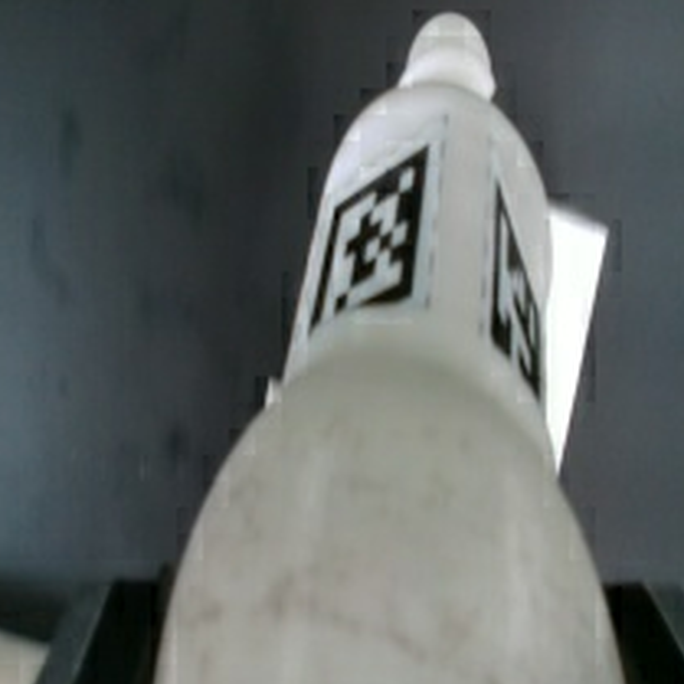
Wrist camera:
Between the point at x=355, y=18 and the point at x=662, y=456, which is at greater depth?
Answer: The point at x=662, y=456.
Find the distance between the point at x=652, y=181 and the camera. A rough figure will do.
Answer: Approx. 20cm.
depth of the point at x=50, y=266
A rough figure will do.
Answer: Approx. 20cm.
The point at x=633, y=148 from the point at x=652, y=181, distance? A rough figure will do.
Answer: Approx. 1cm.
What's the spatial distance between the point at x=355, y=18 and the point at x=158, y=106? A rough figure will do.
Answer: Approx. 7cm.
What's the depth of the point at x=158, y=106 in this frame? A rough figure will do.
Answer: Approx. 19cm.
